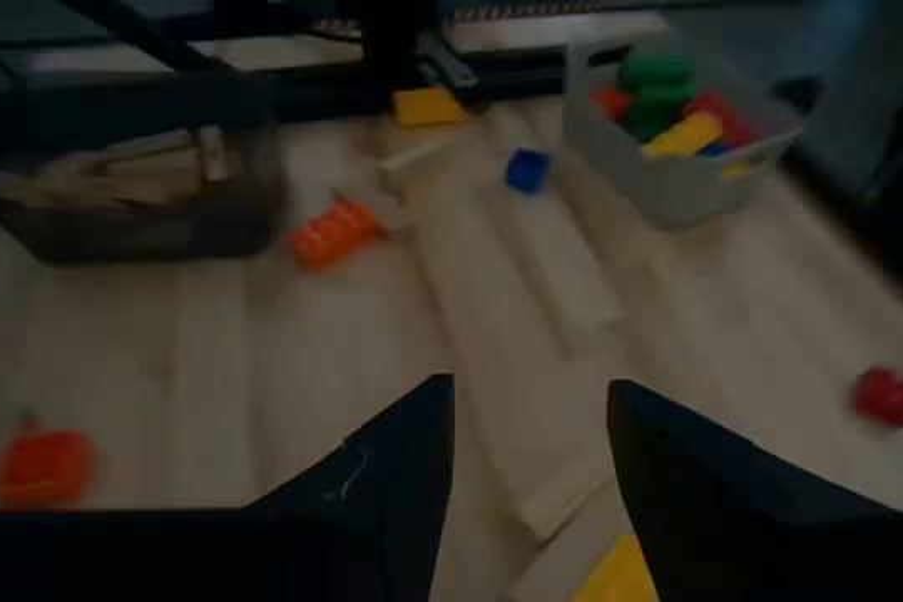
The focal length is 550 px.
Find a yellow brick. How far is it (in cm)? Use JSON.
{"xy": [427, 107], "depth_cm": 55.3}
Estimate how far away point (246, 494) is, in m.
0.314
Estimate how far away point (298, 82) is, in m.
0.556
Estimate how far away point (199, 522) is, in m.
0.035
